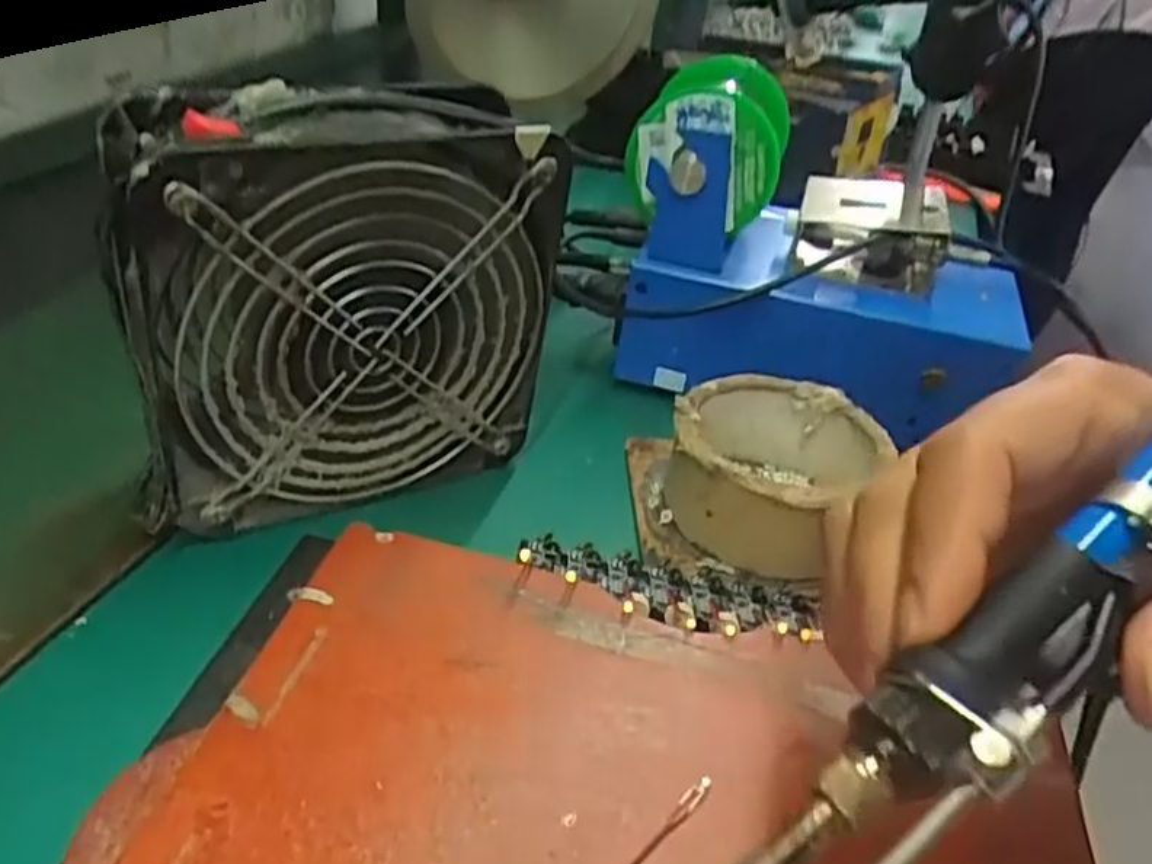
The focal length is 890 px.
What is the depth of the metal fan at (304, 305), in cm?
33.3
